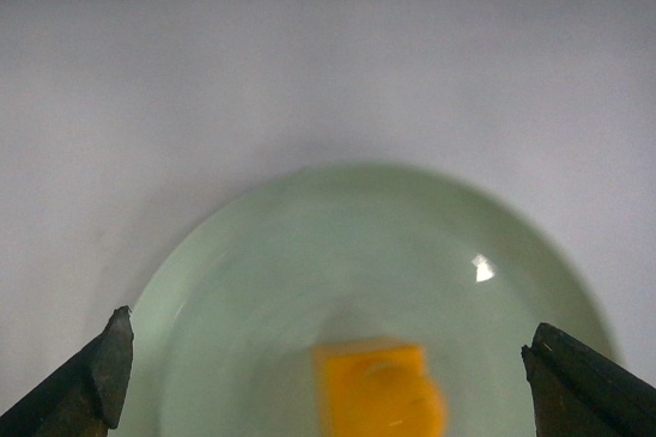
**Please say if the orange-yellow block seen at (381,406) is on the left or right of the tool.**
right

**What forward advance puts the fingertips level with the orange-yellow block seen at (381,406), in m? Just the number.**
0.020

